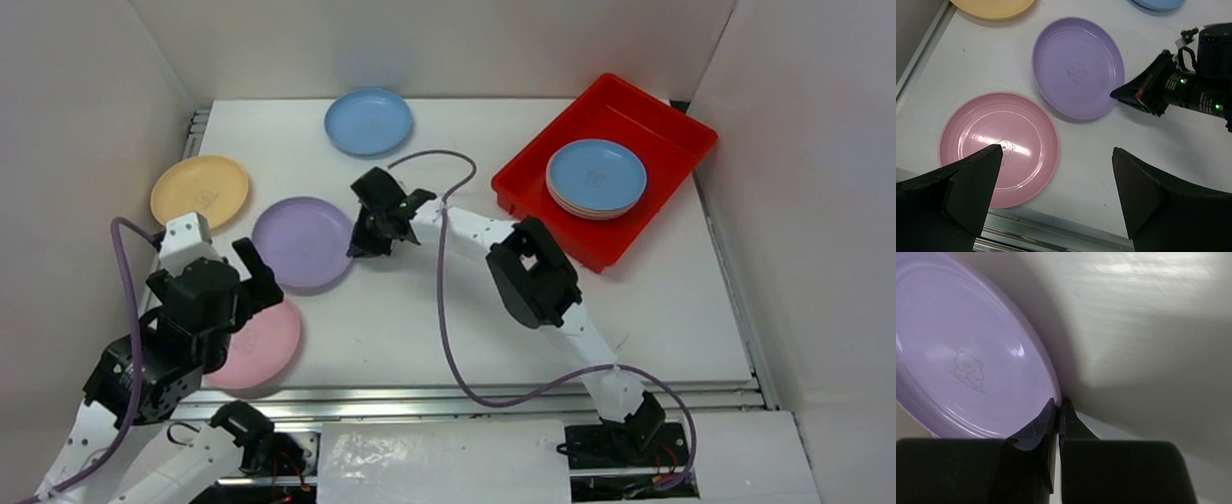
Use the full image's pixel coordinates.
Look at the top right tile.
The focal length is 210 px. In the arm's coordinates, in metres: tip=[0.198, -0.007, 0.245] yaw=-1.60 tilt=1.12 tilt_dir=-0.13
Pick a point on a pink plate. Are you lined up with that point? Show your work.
Pink plate: pixel (985, 131)
Going straight down, the gripper lands at: (1034, 165)
Gap right in the picture ≈ -0.090 m
Gap up in the picture ≈ 0.058 m
Picture right, in the arm's axes = (cos(yaw), sin(yaw)) = (cos(-1.60), sin(-1.60)) = (-0.029, -1.000)
Picture up, in the arm's axes = (-sin(yaw), cos(yaw)) = (1.000, -0.029)
Move = gap right × picture right + gap up × picture up = -0.090 × (-0.029, -1.000) + 0.058 × (1.000, -0.029) = (0.061, 0.088) m
Target = tip + move = (0.198, -0.007) + (0.061, 0.088) = (0.259, 0.081) m
Distance to move = √(0.061² + 0.088²) = 0.107 m
Lined up (within 0.02 m)? 0.107 ≥ 0.02, so no
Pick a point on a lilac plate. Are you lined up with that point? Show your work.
Lilac plate: pixel (1077, 65)
Going straight down, the gripper lands at: (1034, 165)
Gap right in the picture ≈ 0.081 m
Gap up in the picture ≈ 0.207 m
Picture right, in the arm's axes = (cos(yaw), sin(yaw)) = (cos(-1.60), sin(-1.60)) = (-0.029, -1.000)
Picture up, in the arm's axes = (-sin(yaw), cos(yaw)) = (1.000, -0.029)
Move = gap right × picture right + gap up × picture up = 0.081 × (-0.029, -1.000) + 0.207 × (1.000, -0.029) = (0.205, -0.087) m
Target = tip + move = (0.198, -0.007) + (0.205, -0.087) = (0.403, -0.094) m
Distance to move = √(0.205² + (-0.087)²) = 0.223 m
Lined up (within 0.02 m)? 0.223 ≥ 0.02, so no
